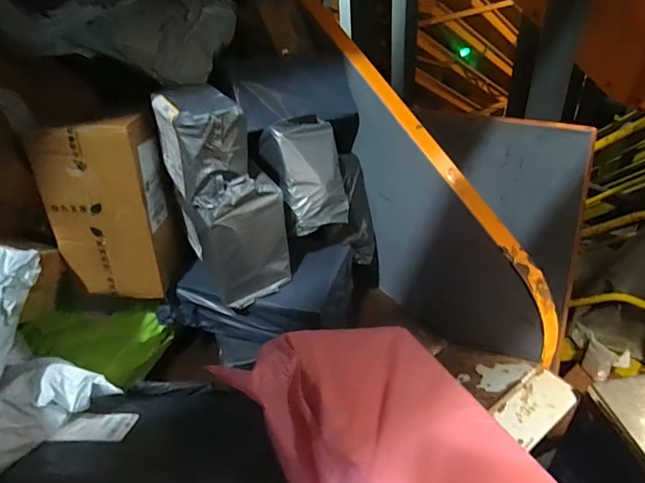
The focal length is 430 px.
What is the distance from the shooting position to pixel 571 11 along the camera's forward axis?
1.100 m

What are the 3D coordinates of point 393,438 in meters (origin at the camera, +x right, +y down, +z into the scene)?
(0.063, 0.174, 0.379)

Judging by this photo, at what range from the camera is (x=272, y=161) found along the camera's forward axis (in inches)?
26.88

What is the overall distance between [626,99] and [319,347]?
2133 millimetres

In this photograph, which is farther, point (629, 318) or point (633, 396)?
point (629, 318)

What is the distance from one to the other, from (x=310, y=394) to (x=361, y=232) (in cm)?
45.7

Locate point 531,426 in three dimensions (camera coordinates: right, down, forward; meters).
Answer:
(0.290, 0.256, 0.595)

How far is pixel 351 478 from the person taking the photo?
0.351 metres

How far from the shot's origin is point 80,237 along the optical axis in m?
0.619

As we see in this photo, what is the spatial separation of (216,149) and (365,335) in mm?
300

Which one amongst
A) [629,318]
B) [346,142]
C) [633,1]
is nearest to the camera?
[346,142]

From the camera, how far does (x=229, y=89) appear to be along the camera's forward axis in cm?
67.3

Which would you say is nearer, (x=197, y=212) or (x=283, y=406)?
(x=283, y=406)

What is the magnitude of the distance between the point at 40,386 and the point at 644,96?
2.300m

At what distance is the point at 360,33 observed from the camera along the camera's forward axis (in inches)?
71.04

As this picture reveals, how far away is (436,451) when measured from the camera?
36.8cm

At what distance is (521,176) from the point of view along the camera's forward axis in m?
1.367

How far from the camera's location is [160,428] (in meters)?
0.546

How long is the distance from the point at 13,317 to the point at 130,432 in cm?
19.5

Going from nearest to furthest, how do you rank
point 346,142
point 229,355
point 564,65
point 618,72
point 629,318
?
point 229,355 → point 346,142 → point 564,65 → point 629,318 → point 618,72

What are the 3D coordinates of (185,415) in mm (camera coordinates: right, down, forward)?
(-186, 236, 580)

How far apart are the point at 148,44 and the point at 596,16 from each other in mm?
2257

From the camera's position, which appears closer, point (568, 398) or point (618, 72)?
point (568, 398)
